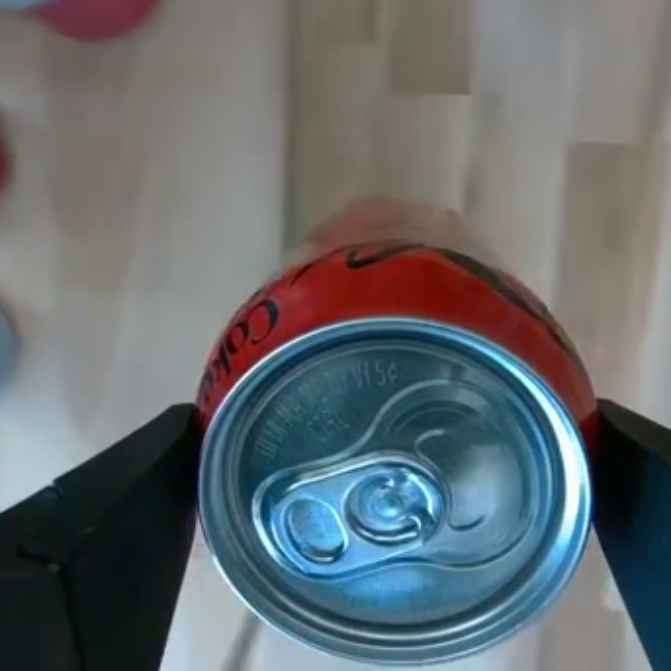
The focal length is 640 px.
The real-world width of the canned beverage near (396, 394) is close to 6.0 cm.
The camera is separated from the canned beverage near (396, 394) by 8.3 cm.
